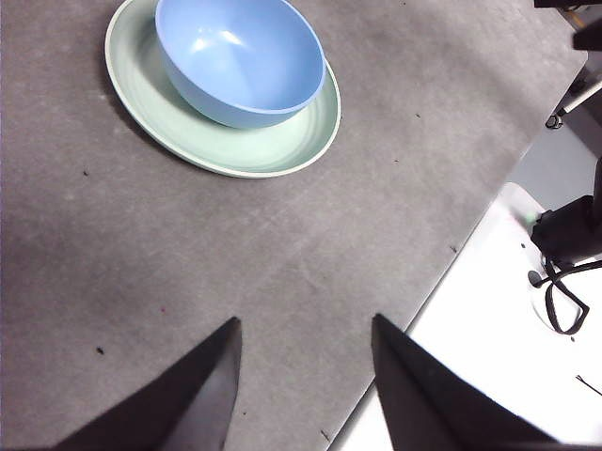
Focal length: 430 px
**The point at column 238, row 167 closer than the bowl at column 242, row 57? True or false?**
true

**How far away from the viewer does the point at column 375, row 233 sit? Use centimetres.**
39.1

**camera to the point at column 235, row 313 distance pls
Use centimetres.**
30.6

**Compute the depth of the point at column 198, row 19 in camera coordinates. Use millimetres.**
378

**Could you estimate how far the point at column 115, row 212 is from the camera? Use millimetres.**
297

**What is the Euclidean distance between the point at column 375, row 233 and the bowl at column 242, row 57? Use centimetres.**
20.5

